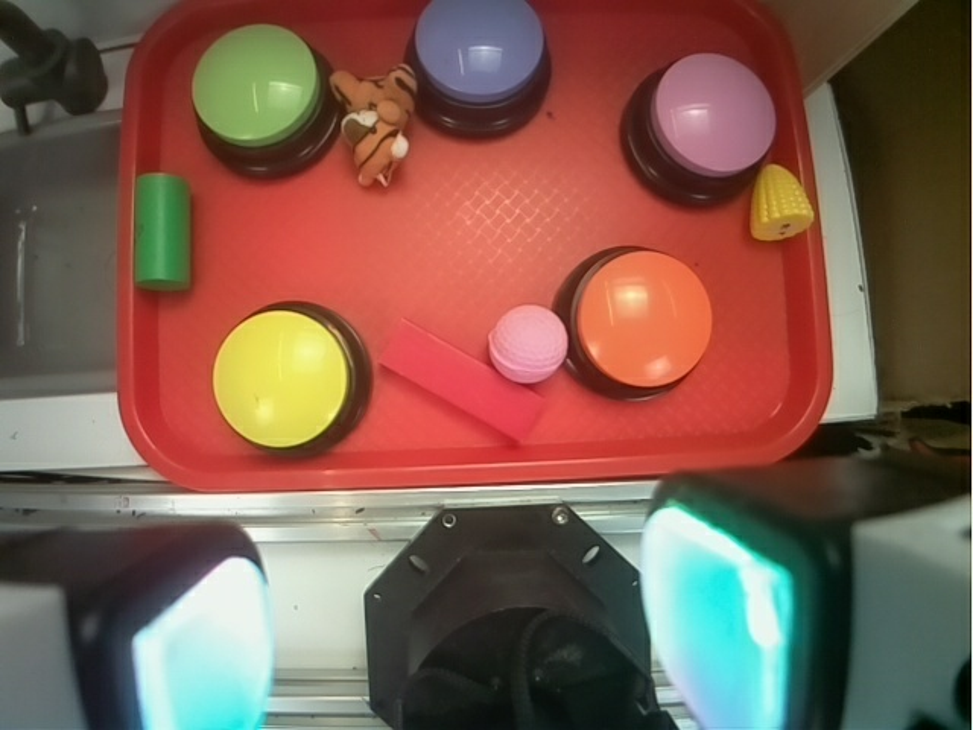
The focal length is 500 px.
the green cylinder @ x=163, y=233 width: 29 millimeters.
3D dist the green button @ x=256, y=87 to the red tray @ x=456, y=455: 226 millimeters.
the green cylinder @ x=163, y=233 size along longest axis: 63 millimeters.
